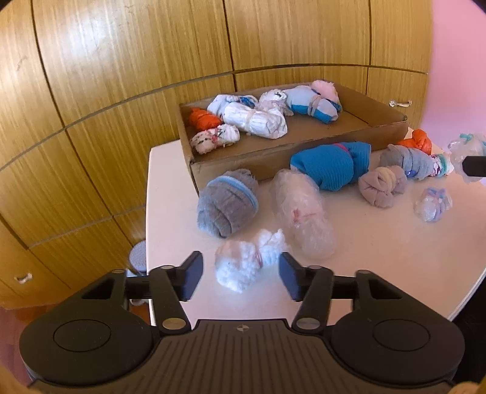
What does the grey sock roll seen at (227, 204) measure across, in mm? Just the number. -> 59
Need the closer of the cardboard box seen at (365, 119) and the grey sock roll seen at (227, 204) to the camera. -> grey sock roll
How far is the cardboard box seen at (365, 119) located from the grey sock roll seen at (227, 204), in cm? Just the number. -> 32.0
